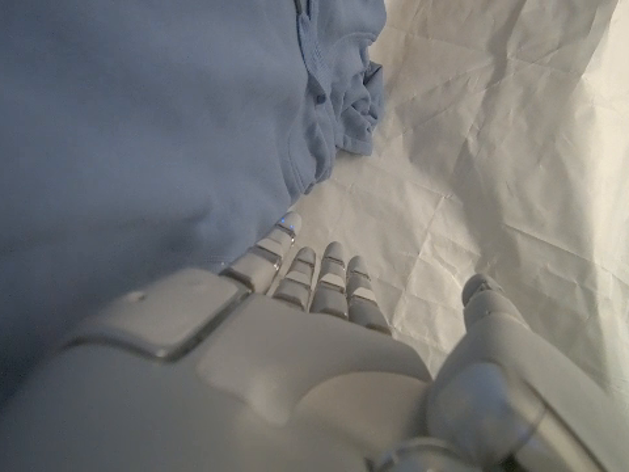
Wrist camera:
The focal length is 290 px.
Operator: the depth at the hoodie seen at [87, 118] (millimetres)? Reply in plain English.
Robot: Looking through the camera, the hoodie seen at [87, 118] is about 136 mm away.
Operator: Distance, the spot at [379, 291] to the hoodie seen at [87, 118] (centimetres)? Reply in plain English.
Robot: The real-world distance between the spot at [379, 291] and the hoodie seen at [87, 118] is approximately 46 cm.
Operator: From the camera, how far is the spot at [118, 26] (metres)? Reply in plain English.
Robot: The camera is separated from the spot at [118, 26] by 0.13 m.
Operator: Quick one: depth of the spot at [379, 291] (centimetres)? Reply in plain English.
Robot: From where the picture was taken, the spot at [379, 291] is about 52 cm away.
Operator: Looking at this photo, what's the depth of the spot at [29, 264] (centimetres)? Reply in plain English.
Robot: The spot at [29, 264] is at a depth of 14 cm.
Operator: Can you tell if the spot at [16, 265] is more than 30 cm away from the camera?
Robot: no
